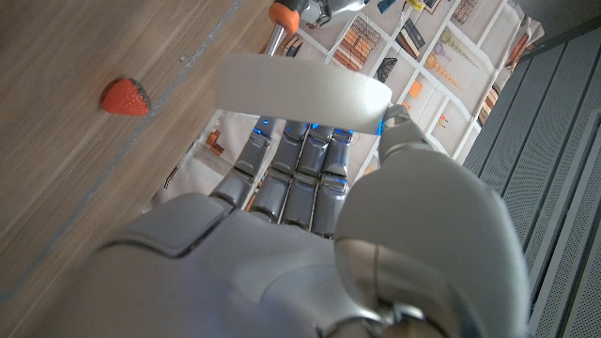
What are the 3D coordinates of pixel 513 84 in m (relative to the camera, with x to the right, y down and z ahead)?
(1.781, -0.722, 1.781)

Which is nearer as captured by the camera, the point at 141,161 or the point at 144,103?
the point at 144,103

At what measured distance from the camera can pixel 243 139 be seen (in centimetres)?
64.5

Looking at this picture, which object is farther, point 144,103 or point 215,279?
point 144,103

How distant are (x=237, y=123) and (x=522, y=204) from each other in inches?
64.56

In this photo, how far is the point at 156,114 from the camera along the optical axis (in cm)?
37.1

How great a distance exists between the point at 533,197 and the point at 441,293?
173.7cm

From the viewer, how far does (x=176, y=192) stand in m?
0.605

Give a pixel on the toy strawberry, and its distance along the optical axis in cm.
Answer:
[126,97], 25.2 cm

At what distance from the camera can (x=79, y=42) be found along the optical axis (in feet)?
0.645

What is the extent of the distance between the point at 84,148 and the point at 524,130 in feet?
7.285

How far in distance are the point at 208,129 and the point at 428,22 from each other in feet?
2.868

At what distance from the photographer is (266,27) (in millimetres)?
596

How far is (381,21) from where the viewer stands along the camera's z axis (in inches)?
29.47

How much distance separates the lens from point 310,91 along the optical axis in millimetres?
90

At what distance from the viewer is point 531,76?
1676 mm

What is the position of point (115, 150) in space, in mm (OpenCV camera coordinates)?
(-299, -38, 331)

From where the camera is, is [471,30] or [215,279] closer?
[215,279]
